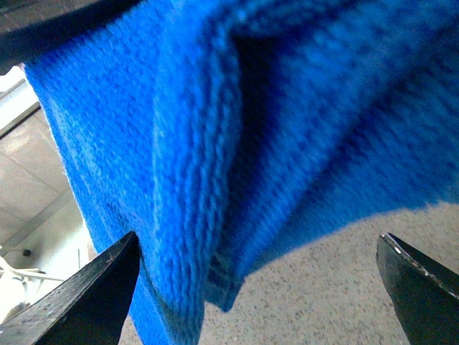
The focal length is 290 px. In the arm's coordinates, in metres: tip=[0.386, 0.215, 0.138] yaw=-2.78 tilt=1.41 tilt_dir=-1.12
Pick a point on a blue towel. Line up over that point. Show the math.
Blue towel: at (273, 169)
Going straight down, the gripper lands at: (252, 240)
Gap right in the picture ≈ 0.022 m
Gap up in the picture ≈ -0.014 m (as if seen from straight overhead; perspective puts the point's pixel above the landing spot)
Picture right, in the arm's axes = (cos(yaw), sin(yaw)) = (cos(-2.78), sin(-2.78)) = (-0.935, -0.354)
Picture up, in the arm's axes = (-sin(yaw), cos(yaw)) = (0.354, -0.935)
Move = gap right × picture right + gap up × picture up = 0.022 × (-0.935, -0.354) + (-0.014) × (0.354, -0.935) = (-0.026, 0.005) m
New position = tip + move = (0.386, 0.215) + (-0.026, 0.005) = (0.360, 0.220) m
Length of the move = √((-0.026)² + 0.005²) = 0.026 m
Lined up before the move (within 0.02 m)? 0.026 ≥ 0.02, so no
